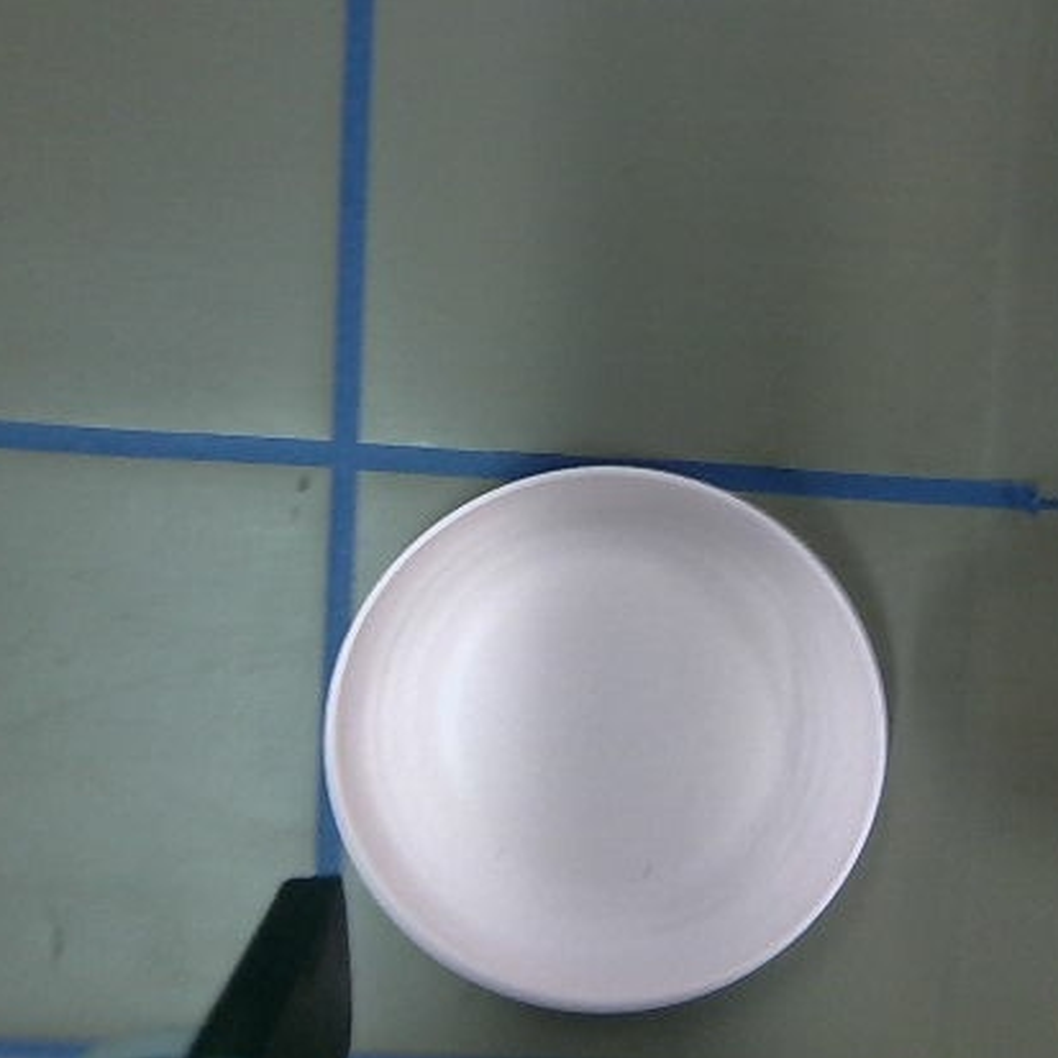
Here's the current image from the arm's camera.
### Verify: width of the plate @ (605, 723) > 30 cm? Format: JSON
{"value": false}

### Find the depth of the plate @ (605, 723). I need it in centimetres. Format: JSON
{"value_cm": 44.7}

